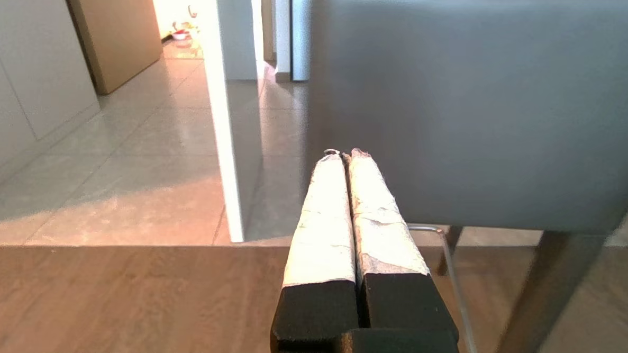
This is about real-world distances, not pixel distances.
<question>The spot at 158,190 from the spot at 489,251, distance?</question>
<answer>1.25 metres</answer>
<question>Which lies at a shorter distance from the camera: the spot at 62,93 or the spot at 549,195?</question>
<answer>the spot at 549,195</answer>
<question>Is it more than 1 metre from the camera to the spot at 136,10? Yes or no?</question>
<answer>yes</answer>
